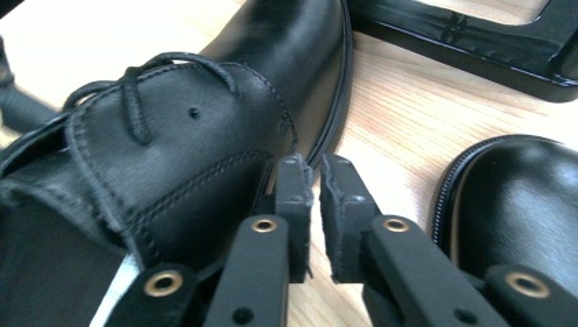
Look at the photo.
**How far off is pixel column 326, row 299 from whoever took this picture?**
0.141 metres or so.

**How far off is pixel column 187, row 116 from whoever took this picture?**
0.097 metres or so.

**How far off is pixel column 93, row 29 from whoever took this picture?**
0.299 metres or so.

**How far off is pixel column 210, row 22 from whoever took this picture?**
0.256 metres or so.

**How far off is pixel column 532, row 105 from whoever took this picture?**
0.157 metres or so.

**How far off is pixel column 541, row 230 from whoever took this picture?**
0.090 metres or so.

